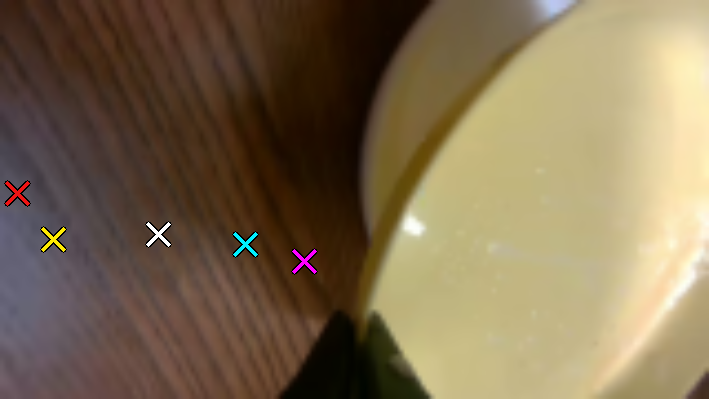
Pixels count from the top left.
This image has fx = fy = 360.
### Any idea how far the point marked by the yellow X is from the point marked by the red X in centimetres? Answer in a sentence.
Measured point to point, the point marked by the yellow X and the point marked by the red X are 1.8 cm apart.

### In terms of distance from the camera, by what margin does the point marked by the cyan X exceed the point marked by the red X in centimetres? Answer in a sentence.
In this image, the point marked by the cyan X is behind the point marked by the red X by roughly 4.0 cm.

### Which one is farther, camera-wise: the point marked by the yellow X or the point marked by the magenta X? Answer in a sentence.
Out of the point marked by the yellow X and the point marked by the magenta X, the one further from the camera is the point marked by the magenta X.

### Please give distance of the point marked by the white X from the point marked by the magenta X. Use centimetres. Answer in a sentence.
Going straight from the point marked by the white X to the point marked by the magenta X covers 6.2 cm.

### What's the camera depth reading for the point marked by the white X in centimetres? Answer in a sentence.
The z-distance from the camera to the point marked by the white X is 13.7 cm.

